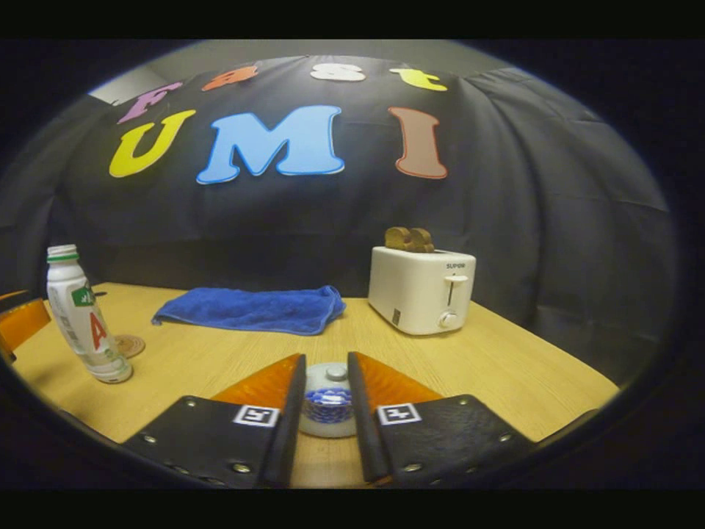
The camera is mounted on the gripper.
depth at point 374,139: 48.1 cm
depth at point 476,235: 57.5 cm
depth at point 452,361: 27.0 cm
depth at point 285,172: 46.5 cm
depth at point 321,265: 53.1 cm
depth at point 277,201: 47.7 cm
